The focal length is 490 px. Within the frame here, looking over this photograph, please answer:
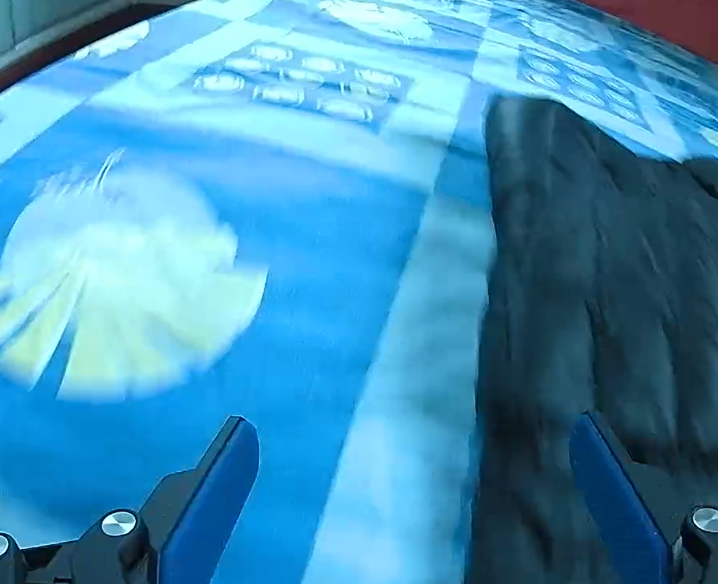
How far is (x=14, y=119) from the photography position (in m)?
0.257

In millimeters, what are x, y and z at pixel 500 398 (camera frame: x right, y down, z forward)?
(49, 37, 161)

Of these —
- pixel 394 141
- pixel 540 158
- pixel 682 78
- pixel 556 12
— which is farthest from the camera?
pixel 556 12

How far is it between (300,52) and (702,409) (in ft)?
1.279

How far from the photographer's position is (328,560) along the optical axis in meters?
0.132

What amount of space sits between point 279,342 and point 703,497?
0.174 metres

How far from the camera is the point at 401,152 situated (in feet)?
0.941

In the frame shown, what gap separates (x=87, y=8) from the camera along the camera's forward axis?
1587 millimetres

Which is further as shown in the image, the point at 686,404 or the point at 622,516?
the point at 686,404

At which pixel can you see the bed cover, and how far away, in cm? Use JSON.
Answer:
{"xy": [132, 242], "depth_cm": 20.2}

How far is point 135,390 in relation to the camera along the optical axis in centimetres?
15.7

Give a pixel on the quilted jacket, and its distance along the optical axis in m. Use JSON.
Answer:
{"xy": [688, 305], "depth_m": 0.190}

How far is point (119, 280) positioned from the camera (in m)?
0.187

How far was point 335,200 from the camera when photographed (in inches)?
9.58

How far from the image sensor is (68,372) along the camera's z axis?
155 mm

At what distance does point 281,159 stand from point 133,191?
0.084 m

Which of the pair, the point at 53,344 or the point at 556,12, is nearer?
the point at 53,344

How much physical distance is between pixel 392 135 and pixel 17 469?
10.72 inches

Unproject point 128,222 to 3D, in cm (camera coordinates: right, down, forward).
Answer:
(-11.0, -3.2, 20.9)
